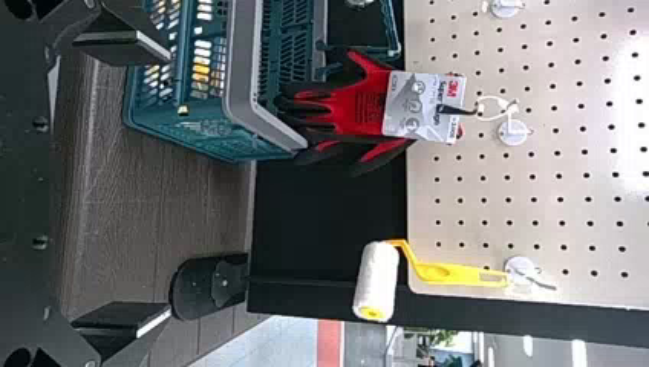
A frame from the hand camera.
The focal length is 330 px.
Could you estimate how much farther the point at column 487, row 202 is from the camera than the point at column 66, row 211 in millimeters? Close to 145 millimeters.
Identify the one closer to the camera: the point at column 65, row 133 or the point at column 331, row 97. The point at column 65, row 133 is closer.
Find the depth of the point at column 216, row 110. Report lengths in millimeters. 305 millimeters or so.
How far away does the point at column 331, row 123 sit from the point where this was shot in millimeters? The camera is 410 millimeters from the point at column 331, row 123.
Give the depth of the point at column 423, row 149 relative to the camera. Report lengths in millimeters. Close to 467 millimeters.
